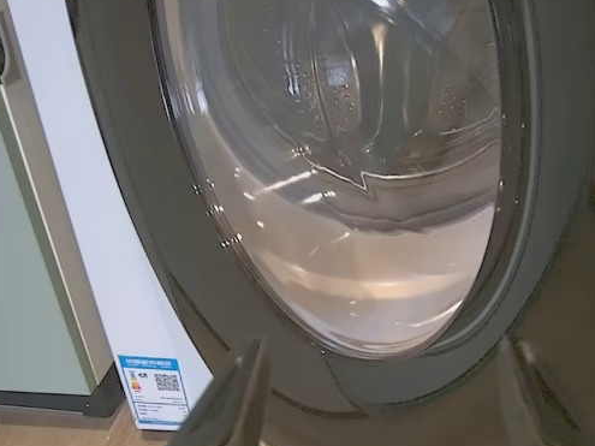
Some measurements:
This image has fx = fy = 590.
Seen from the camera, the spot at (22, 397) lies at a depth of seventy-five centimetres.
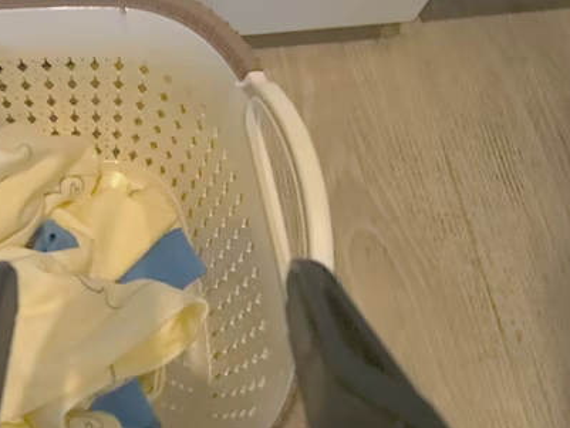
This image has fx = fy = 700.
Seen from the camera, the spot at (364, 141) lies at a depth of fifty centimetres.
